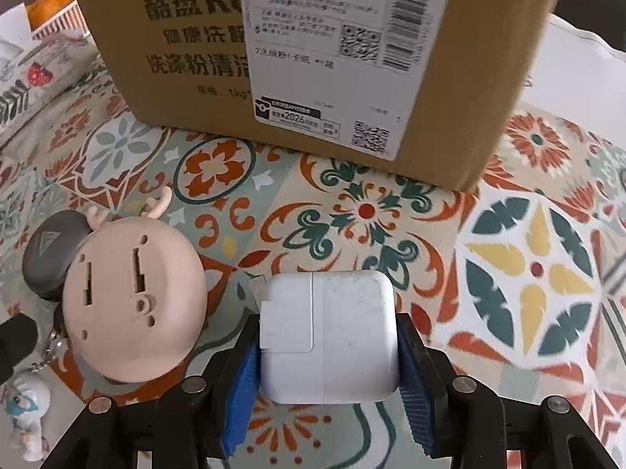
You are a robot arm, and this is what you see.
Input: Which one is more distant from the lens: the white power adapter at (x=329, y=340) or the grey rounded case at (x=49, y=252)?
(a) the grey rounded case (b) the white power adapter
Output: a
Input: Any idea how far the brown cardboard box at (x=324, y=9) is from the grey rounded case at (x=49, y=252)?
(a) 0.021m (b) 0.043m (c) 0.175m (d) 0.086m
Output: c
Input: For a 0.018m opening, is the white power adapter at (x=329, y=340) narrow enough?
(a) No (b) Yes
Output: a
